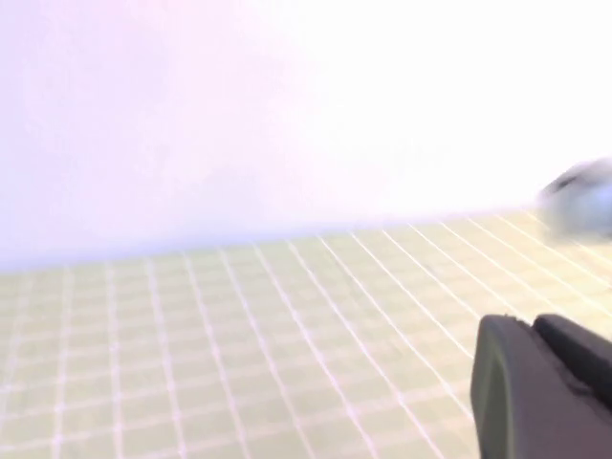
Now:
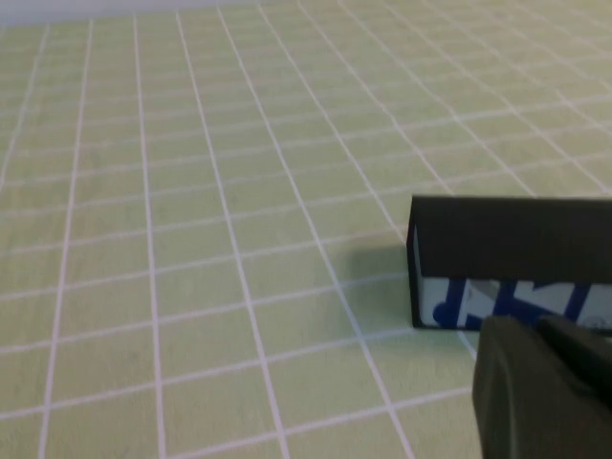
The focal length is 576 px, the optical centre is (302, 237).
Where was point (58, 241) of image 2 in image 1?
out of view
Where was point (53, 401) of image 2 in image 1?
out of view
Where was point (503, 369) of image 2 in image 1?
on the gripper
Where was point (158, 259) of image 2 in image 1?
out of view
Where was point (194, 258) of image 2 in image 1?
out of view
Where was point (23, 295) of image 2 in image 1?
out of view
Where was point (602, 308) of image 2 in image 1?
out of view
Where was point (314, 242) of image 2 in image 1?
out of view
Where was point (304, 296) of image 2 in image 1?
out of view
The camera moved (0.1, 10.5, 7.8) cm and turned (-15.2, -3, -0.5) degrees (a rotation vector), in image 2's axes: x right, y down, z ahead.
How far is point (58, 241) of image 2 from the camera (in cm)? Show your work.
Same point in image 1: out of view, so can't triangulate
Depth ≈ 37.6 cm
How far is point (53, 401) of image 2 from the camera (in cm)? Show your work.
Same point in image 1: out of view, so can't triangulate
Depth ≈ 28.1 cm
